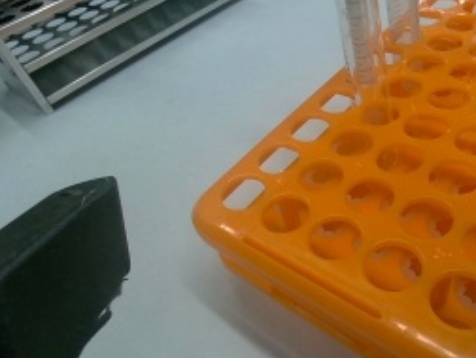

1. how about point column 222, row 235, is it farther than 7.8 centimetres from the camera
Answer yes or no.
Yes
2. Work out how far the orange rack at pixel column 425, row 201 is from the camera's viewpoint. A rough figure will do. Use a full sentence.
The distance from the camera to the orange rack at pixel column 425, row 201 comes out to 14 centimetres.
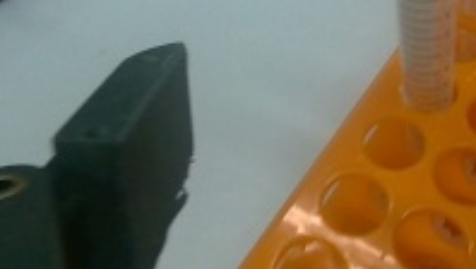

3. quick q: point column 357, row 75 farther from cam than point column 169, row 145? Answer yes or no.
Yes
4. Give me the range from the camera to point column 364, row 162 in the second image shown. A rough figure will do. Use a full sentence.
Point column 364, row 162 in the second image shown lies at roughly 15 centimetres from the camera.
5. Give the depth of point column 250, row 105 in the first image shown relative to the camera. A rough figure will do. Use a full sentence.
Point column 250, row 105 in the first image shown has a depth from the camera of 30 centimetres.
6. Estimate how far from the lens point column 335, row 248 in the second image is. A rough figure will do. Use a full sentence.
Point column 335, row 248 in the second image appears at a camera distance of 14 centimetres.
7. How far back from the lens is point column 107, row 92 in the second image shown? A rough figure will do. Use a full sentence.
From the lens, point column 107, row 92 in the second image shown is about 9 centimetres away.
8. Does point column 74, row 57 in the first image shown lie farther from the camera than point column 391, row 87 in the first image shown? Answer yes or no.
Yes
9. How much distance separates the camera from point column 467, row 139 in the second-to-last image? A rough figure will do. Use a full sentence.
Point column 467, row 139 in the second-to-last image lies at roughly 15 centimetres from the camera.
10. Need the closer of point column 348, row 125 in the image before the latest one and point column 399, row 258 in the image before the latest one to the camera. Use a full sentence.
Of point column 399, row 258 in the image before the latest one and point column 348, row 125 in the image before the latest one, the one nearer the lens is point column 399, row 258 in the image before the latest one.
